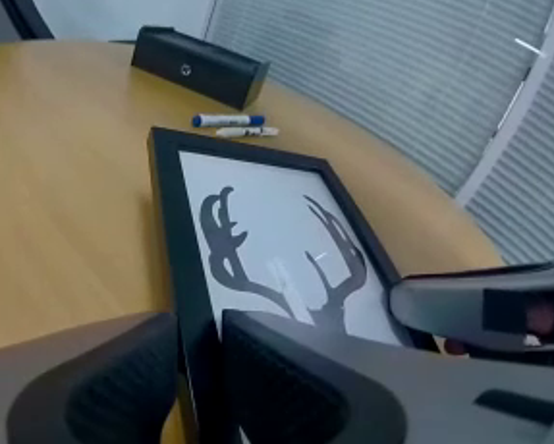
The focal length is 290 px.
For point (246, 360) and point (296, 149), which is farther from the camera?
Answer: point (296, 149)
Nearer to camera: point (458, 226), or point (80, 91)?
Answer: point (80, 91)
If I drew a straight line from point (80, 91) to the black box @ (197, 64), how long would it be?
Answer: approx. 22.9 cm
What's the z-distance of point (385, 99) from the camera?
Answer: approx. 83.3 cm
what depth is the black box @ (197, 64) at
Answer: approx. 46.9 cm
